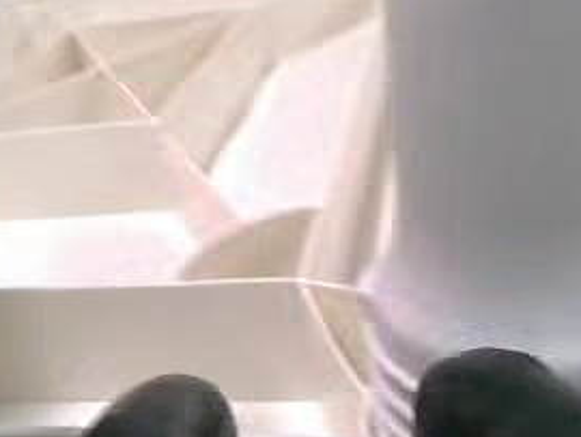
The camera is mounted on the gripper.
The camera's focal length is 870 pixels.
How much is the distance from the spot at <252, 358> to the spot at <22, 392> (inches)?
2.1 in
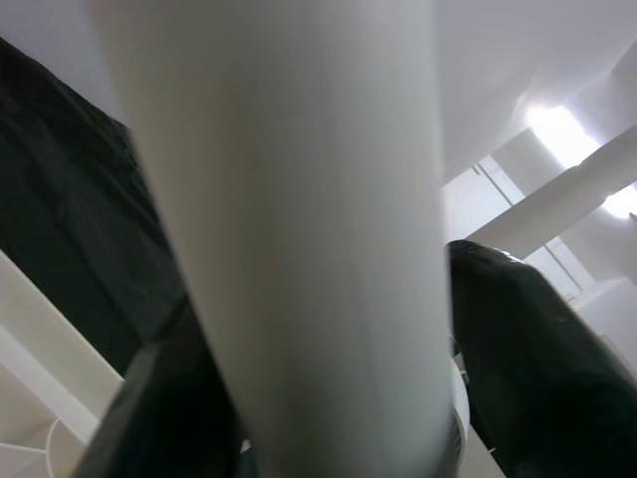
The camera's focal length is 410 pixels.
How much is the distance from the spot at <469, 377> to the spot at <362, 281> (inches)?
1.2 in
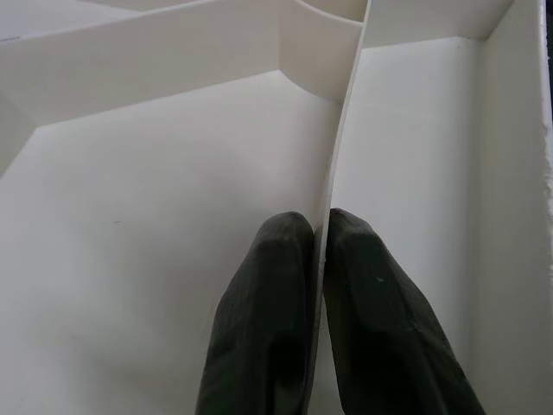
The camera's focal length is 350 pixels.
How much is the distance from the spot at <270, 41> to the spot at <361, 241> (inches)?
4.2 in
